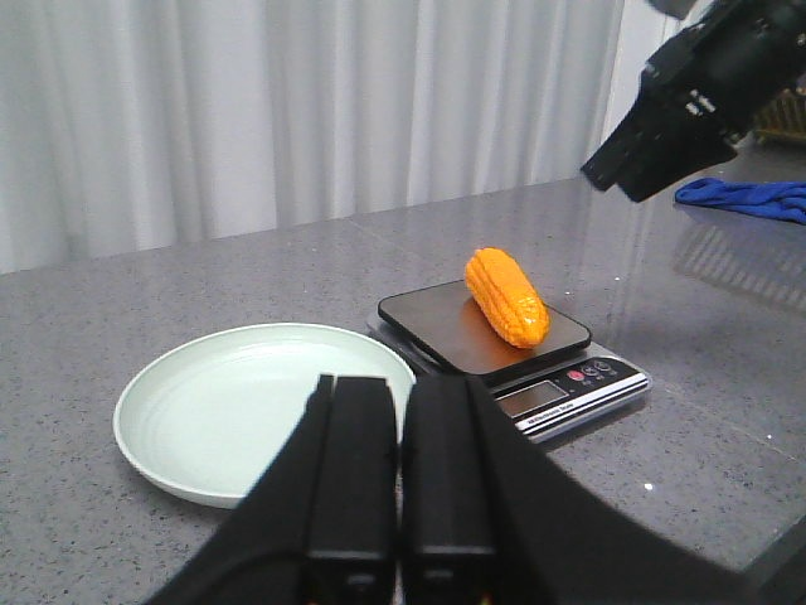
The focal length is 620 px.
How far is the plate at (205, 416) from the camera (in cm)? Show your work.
True size ≈ 19.6 cm
Opposite edges: (129, 460), (389, 348)
Size in pixels = √((389 - 129)² + (460 - 348)²) = 283 px
Distance from the camera = focal length × true size / size in pixels = 620 × 19.6 / 283 = 42.9 cm
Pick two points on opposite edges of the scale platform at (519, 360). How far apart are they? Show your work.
True size ≈ 19.8 cm
Opposite edges: (405, 293), (607, 412)
Size in pixels = √((607 - 405)² + (412 - 293)²) = 234 px
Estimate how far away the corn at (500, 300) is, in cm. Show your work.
True size ≈ 4.2 cm
Opposite edges: (484, 312), (529, 282)
Size in pixels = √((529 - 484)² + (312 - 282)²) = 54 px
Distance from the camera = focal length × true size / size in pixels = 620 × 4.2 / 54 = 48.2 cm
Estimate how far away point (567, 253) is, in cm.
77.4
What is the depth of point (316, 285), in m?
0.661
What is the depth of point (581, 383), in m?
0.456
